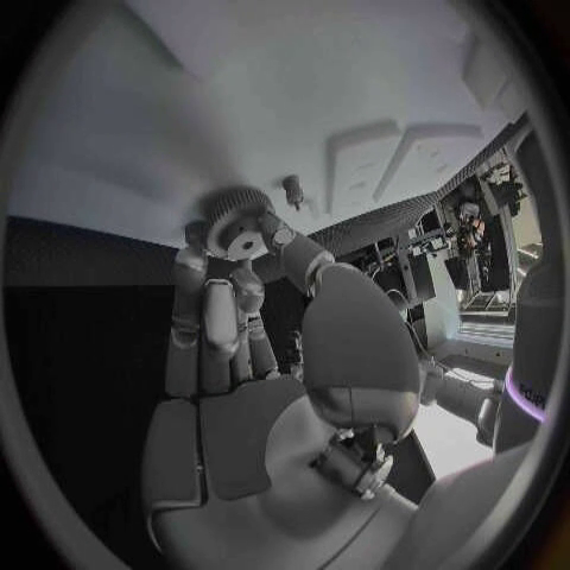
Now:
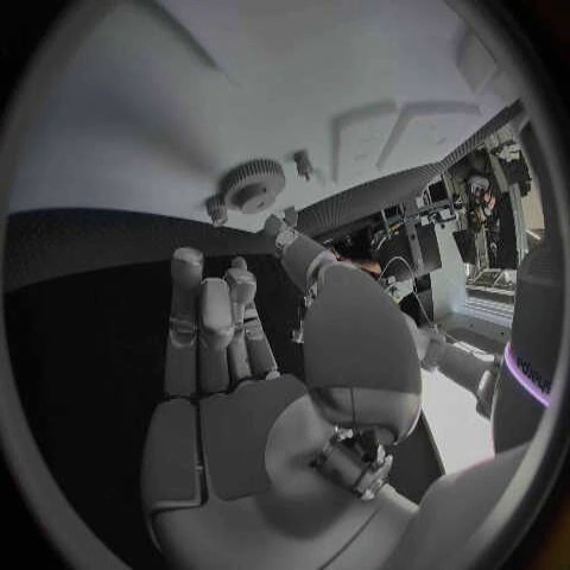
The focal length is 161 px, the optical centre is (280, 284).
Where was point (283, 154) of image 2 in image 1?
[271, 180]
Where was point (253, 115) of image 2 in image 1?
[233, 129]
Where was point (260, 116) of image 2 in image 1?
[242, 131]
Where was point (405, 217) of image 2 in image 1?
[398, 249]
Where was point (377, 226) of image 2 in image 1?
[369, 258]
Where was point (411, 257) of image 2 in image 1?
[404, 287]
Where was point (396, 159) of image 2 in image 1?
[393, 189]
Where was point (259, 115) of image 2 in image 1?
[241, 130]
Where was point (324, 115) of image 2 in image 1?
[318, 134]
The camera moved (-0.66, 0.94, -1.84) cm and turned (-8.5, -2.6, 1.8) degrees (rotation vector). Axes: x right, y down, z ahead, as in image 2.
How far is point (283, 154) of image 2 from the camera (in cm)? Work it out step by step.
Match in image 1: (271, 180)
Lens distortion: too large to triangulate
Depth by eye ≈ 11.8 cm
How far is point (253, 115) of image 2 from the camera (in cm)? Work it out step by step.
Match in image 1: (233, 129)
Lens distortion: too large to triangulate
Depth by eye ≈ 7.2 cm
